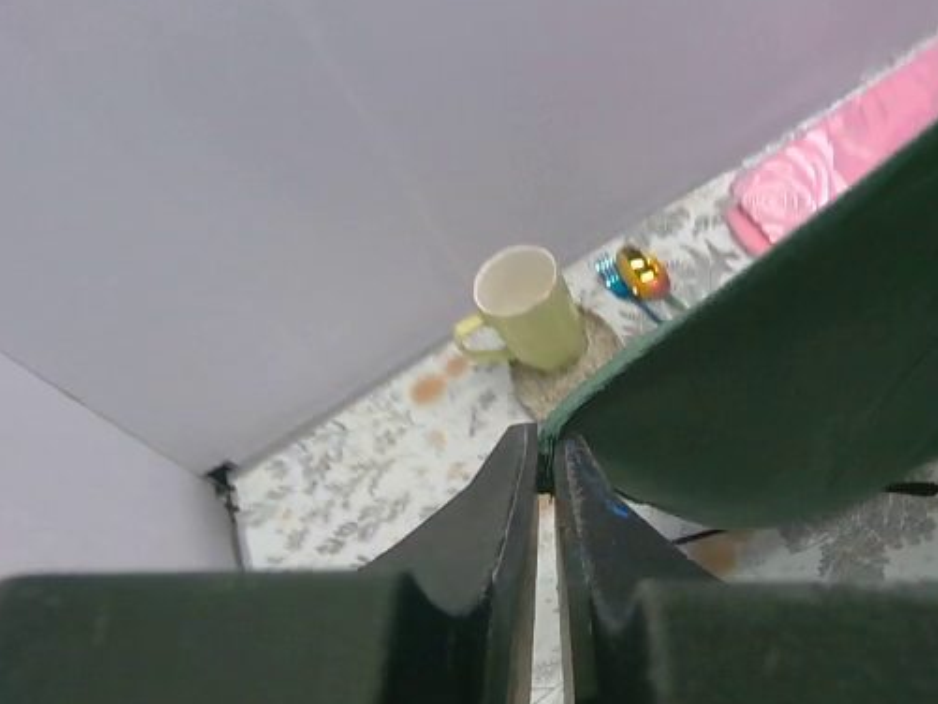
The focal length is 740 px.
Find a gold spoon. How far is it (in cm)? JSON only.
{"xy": [648, 279], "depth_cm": 75.3}
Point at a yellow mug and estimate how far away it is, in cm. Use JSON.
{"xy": [519, 289], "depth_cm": 69.9}
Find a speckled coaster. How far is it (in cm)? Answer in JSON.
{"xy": [540, 392], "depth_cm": 73.3}
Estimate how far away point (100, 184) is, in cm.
58.8
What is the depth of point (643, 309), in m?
0.760
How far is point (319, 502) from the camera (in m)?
0.754
